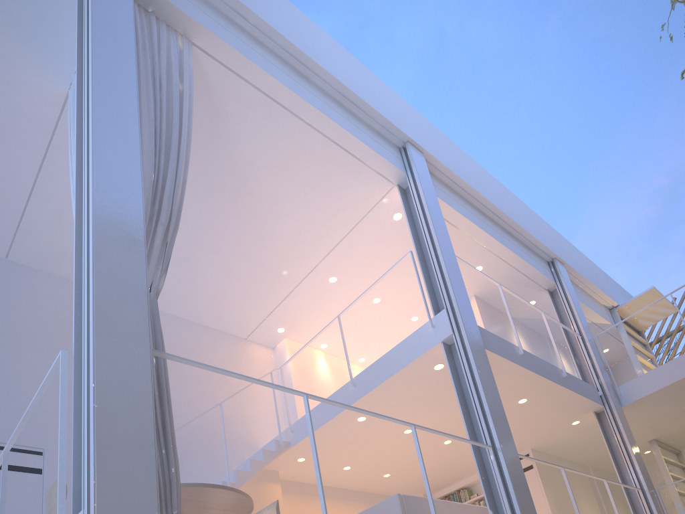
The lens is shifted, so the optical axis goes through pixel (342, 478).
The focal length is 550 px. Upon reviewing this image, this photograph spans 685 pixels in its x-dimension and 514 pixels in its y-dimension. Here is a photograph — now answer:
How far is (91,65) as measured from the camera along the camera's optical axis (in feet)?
5.80

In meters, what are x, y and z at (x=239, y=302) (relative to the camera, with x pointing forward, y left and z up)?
(4.12, 0.77, 1.32)

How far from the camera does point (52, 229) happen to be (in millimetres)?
3277

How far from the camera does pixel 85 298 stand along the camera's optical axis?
57.9 inches

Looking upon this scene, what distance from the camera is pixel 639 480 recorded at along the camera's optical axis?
154 inches

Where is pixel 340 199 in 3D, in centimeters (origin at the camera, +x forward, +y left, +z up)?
(343, 1, 174)

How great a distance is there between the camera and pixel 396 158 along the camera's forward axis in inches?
131

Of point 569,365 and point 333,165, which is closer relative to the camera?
point 333,165

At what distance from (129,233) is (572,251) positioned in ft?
14.8

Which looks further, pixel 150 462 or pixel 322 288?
pixel 322 288

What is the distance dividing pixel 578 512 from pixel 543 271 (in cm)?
238

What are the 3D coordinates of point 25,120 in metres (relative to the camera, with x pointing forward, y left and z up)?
(2.69, 1.55, 1.75)

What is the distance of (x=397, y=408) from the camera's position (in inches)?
142

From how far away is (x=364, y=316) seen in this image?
4.54 meters

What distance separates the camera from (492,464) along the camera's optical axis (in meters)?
2.64

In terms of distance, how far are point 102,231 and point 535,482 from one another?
389 cm

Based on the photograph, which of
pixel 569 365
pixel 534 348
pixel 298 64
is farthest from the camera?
pixel 569 365

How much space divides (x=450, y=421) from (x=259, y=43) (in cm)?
242

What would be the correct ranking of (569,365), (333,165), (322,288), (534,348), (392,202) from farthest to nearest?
(569,365)
(534,348)
(322,288)
(392,202)
(333,165)

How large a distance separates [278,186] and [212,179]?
1.26 ft

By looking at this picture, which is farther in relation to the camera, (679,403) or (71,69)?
(679,403)

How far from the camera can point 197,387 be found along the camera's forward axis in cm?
401

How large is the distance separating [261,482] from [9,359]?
174 cm
